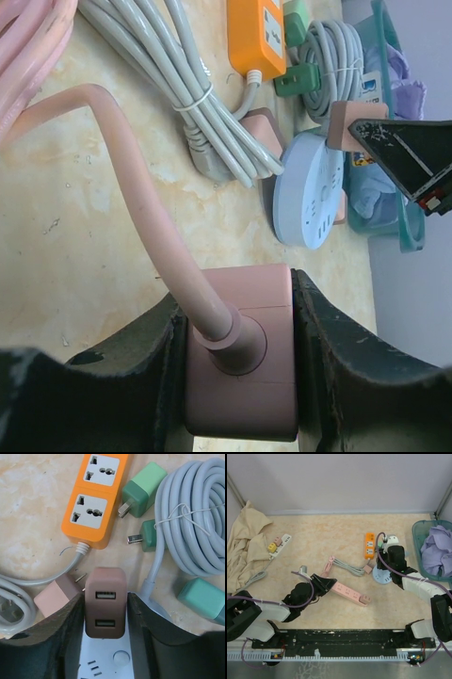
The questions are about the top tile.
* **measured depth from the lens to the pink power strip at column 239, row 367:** 9.1 centimeters
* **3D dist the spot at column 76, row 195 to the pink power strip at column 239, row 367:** 13.9 centimeters
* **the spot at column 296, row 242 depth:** 37.0 centimeters
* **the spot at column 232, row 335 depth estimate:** 8.6 centimeters
